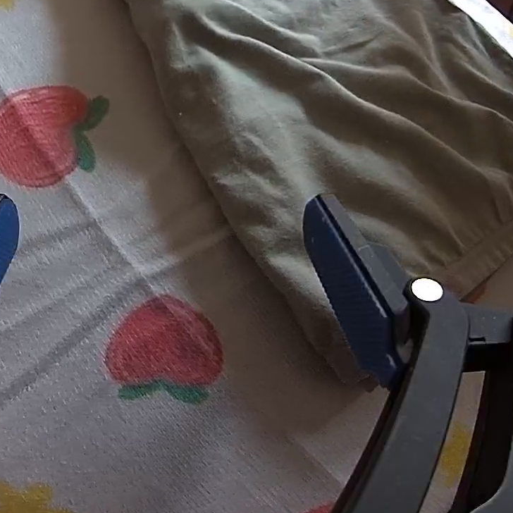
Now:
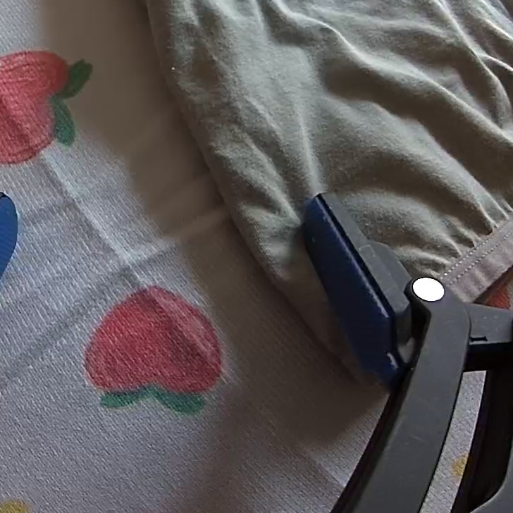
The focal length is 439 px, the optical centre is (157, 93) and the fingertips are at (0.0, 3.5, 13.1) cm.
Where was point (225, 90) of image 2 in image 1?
[224, 128]
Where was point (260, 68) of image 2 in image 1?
[256, 106]
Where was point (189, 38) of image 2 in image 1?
[190, 85]
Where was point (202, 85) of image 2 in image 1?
[204, 125]
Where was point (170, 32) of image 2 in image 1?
[173, 79]
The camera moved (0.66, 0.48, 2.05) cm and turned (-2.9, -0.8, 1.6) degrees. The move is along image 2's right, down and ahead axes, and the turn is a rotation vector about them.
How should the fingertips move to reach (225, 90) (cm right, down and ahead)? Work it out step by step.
In image 1: (224, 128)
Lens distortion: small
Without the rotation = (224, 128) rotated by (2.9, 0.8, -1.6) degrees = (231, 104)
Shift in y = 104 − 90 = 14 px
Pixels from centre = 104 − 93 = 11 px
Depth = (focal length × move down − pixels from centre × move ahead) / shift = (439 × 0.48 − 11 × 2.05) / 14 = (210.72 − 22.55) / 14 = 188.17 / 14 = 13.4 cm
Right of the camera = (x − centre x) × depth / focal length = (225 − 157) × 13.4 / 439 = 2.1 cm
Down from the camera = (y − centre y) × depth / focal length = (90 − 93) × 13.4 / 439 = -0.1 cm
Offset = (right, down, depth) − fingertips = (2.1, -0.1, 13.4) − (0.0, 3.5, 13.1) = (2.1, -3.6, 0.3) cm
Is that point where the fingertips would close? no
